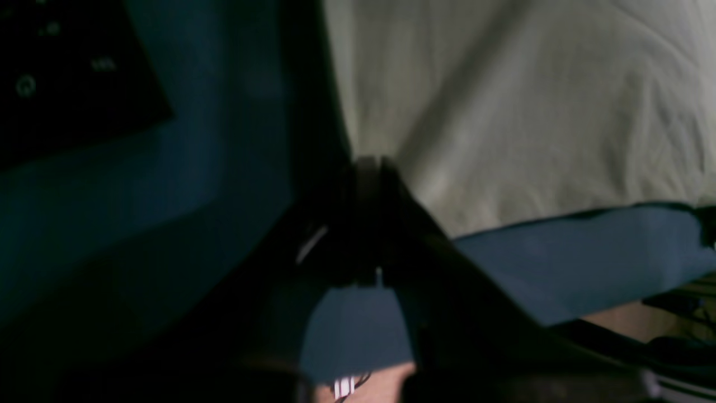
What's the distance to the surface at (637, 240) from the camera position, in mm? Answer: ~204 millimeters
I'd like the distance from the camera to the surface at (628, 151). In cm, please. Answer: ~18.8 centimeters
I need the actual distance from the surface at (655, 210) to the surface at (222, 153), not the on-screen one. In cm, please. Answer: ~27.1 centimeters
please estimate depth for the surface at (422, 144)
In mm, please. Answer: ~148 millimeters
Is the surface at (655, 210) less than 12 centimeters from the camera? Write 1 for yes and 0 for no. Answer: 0
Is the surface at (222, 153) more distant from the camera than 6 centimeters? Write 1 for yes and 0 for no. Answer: 1
